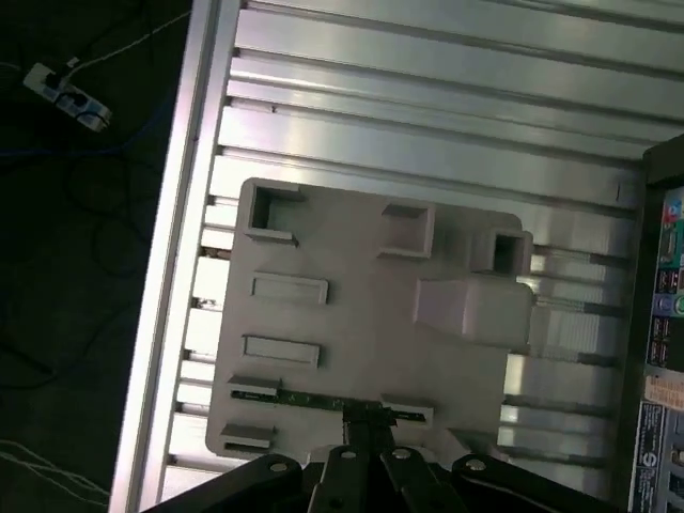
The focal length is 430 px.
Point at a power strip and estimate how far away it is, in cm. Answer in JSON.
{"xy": [68, 91], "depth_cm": 111.0}
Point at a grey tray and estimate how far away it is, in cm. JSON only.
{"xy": [353, 320], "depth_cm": 31.8}
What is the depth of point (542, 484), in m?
0.101
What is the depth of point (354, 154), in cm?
33.2
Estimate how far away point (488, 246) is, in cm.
28.4
